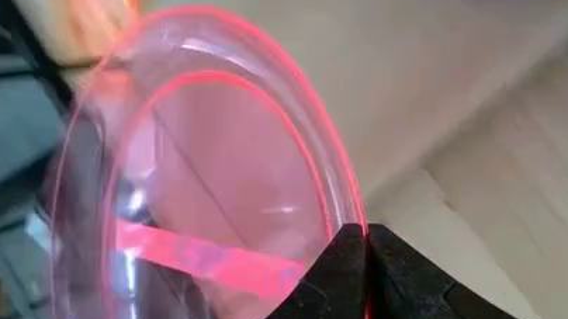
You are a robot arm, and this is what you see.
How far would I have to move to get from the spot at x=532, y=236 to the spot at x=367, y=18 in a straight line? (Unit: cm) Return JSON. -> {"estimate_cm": 14.2}
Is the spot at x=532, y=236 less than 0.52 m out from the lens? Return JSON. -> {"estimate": true}
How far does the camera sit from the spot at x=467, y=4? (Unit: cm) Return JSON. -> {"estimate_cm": 18.1}
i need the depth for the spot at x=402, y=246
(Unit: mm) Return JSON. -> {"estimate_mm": 88}
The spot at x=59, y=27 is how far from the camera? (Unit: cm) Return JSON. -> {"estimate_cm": 50.7}
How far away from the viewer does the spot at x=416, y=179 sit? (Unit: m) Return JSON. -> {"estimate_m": 0.267}
